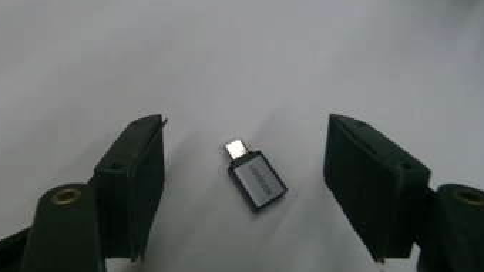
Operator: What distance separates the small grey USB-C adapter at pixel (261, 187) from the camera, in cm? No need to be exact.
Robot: 11 centimeters
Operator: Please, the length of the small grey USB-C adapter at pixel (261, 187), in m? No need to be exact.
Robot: 0.03 meters
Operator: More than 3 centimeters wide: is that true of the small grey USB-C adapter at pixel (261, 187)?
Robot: no
